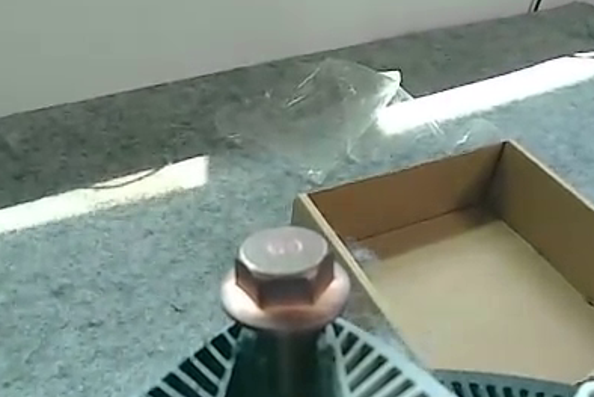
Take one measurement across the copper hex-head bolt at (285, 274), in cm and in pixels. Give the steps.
Real span ≈ 1.7 cm
Endpoints: (285, 227), (285, 332)
Span in pixels = 332 - 227 = 105 px
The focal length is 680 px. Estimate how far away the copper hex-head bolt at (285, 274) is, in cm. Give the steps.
Distance = focal length · real span / span in pixels = 680 · 1.7 / 105 = 11.0 cm
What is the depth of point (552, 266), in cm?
40.8
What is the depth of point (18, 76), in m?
0.468
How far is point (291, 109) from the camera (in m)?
0.513
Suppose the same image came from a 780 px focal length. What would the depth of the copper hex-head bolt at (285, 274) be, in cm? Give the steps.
Distance = focal length · real span / span in pixels = 780 · 1.7 / 105 = 12.6 cm
